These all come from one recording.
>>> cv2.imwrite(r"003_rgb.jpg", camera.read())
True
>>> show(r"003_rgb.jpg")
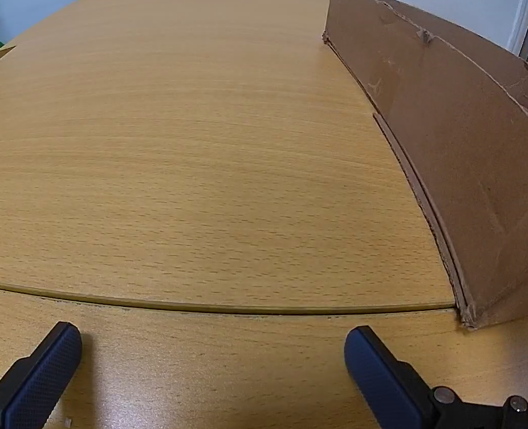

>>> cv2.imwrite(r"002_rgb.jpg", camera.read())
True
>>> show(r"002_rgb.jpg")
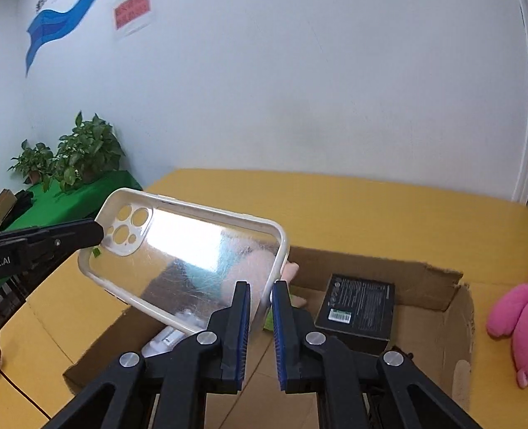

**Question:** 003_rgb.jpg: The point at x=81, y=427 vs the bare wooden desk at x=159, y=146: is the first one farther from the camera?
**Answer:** no

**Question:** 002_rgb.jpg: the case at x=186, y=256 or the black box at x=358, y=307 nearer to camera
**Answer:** the case

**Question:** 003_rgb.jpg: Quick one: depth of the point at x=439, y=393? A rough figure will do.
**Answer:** 3 inches

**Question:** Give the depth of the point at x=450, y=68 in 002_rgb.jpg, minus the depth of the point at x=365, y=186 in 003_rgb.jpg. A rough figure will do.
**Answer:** 11 inches

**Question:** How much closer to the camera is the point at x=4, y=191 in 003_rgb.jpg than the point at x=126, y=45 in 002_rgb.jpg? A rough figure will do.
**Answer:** 25 inches

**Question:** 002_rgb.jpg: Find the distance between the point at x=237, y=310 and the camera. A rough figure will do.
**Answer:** 4 inches

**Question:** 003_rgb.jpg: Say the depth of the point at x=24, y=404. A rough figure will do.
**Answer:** 2 inches

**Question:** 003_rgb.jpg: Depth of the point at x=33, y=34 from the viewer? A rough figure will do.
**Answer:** 14 inches

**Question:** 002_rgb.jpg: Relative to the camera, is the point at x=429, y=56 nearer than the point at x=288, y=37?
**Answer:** yes

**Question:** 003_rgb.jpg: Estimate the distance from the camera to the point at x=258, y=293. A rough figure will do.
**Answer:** 5 inches

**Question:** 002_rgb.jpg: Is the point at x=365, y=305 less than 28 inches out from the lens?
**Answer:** yes

